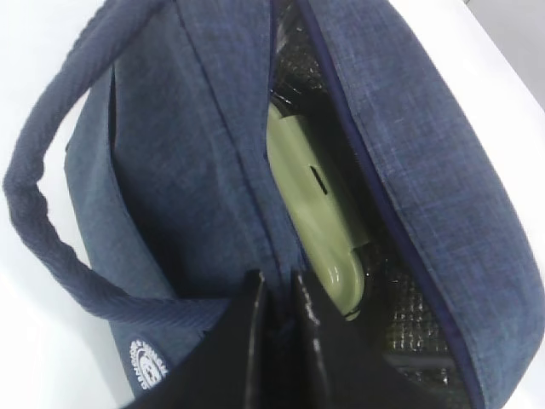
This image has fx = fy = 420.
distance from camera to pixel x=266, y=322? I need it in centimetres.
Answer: 8.8 centimetres.
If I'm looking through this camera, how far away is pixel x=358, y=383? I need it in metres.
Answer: 0.067 metres.
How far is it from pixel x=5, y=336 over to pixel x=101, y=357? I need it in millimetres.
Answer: 46 millimetres.
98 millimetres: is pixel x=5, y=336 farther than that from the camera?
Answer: Yep.
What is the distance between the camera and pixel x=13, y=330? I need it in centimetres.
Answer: 20.7 centimetres.
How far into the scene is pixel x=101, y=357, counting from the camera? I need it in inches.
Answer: 8.6 inches.
